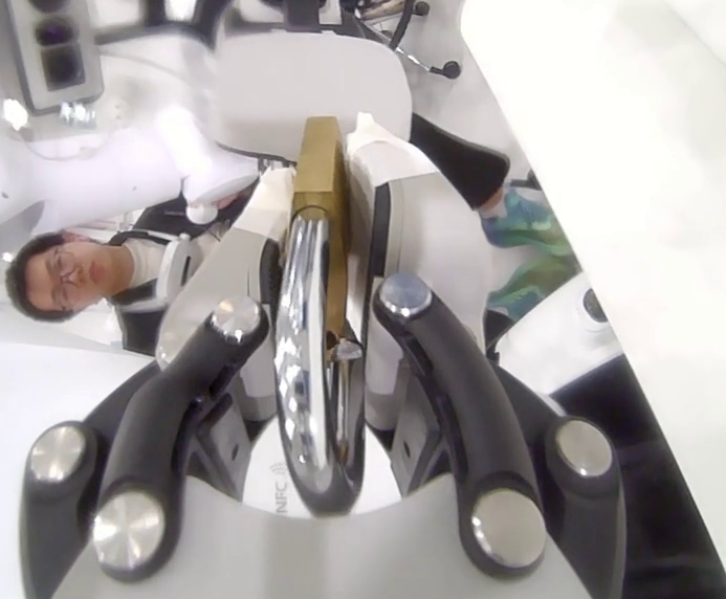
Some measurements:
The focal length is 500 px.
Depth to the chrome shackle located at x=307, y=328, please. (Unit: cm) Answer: Approx. 9.1 centimetres.
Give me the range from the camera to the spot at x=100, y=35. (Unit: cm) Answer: Approx. 19.3 centimetres.
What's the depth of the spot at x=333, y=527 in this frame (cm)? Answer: Approx. 6.6 centimetres.
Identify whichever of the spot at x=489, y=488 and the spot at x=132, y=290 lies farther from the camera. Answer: The spot at x=132, y=290.
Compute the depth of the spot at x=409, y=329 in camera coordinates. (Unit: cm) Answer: Approx. 8.8 centimetres.
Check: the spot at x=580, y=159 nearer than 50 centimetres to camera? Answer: Yep.
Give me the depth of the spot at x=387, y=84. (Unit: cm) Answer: Approx. 15.3 centimetres.
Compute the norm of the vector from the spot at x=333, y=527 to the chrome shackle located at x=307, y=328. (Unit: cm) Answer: Approx. 3.4 centimetres.
